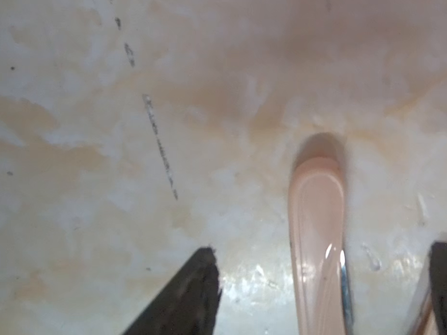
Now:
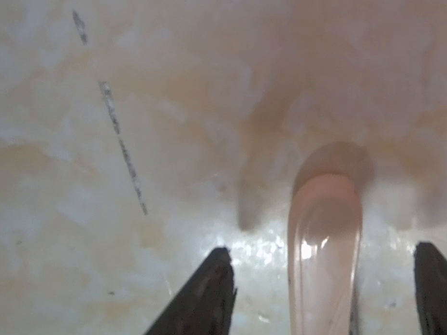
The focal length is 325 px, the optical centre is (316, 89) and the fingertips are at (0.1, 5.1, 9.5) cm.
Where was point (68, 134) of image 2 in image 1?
[118, 137]
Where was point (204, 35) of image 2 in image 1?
[221, 56]
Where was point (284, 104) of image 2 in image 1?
[281, 105]
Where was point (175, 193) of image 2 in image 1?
[199, 181]
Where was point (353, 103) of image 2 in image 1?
[334, 101]
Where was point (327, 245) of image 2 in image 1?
[320, 218]
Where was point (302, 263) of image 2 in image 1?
[301, 234]
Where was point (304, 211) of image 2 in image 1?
[301, 189]
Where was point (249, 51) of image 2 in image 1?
[254, 66]
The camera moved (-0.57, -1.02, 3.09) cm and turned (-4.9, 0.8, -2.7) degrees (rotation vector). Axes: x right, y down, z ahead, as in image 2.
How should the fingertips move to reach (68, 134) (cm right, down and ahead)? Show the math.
Match in image 1: (118, 137)
Lens distortion: small
Without the rotation = (118, 137) rotated by (4.9, -0.8, 2.7) degrees = (112, 100)
Parallax in x = 112 − 68 = 44 px
Pixels from centre = 112 − 316 = -204 px
Depth = (focal length × move right − pixels from centre × move ahead) / parallax = (325 × (-0.57) − (-204) × 3.09) / 44 = (-185.25 − (-630.36)) / 44 = 445.11 / 44 = 10.1 cm
Right of the camera = (x − centre x) × depth / focal length = (68 − 316) × 10.1 / 325 = -7.7 cm
Down from the camera = (y − centre y) × depth / focal length = (134 − 89) × 10.1 / 325 = 1.4 cm
From the fingertips = (right, down, depth) − fingertips = (-7.7, 1.4, 10.1) − (0.1, 5.1, 9.5) = (-7.8, -3.7, 0.6) cm
Between the fingers? no
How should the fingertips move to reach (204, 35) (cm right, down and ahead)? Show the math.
Match in image 1: (221, 56)
Lens distortion: small
Without the rotation = (221, 56) rotated by (4.9, -0.8, 2.7) degrees = (217, 23)
Parallax in x = 217 − 204 = 13 px
Pixels from centre = 217 − 316 = -99 px
Depth = (focal length × move right − pixels from centre × move ahead) / parallax = (325 × (-0.57) − (-99) × 3.09) / 13 = (-185.25 − (-305.91)) / 13 = 120.66 / 13 = 9.3 cm
Right of the camera = (x − centre x) × depth / focal length = (204 − 316) × 9.3 / 325 = -3.2 cm
Down from the camera = (y − centre y) × depth / focal length = (35 − 89) × 9.3 / 325 = -1.5 cm
From the fingertips = (right, down, depth) − fingertips = (-3.2, -1.5, 9.3) − (0.1, 5.1, 9.5) = (-3.3, -6.6, -0.2) cm
Between the fingers? no
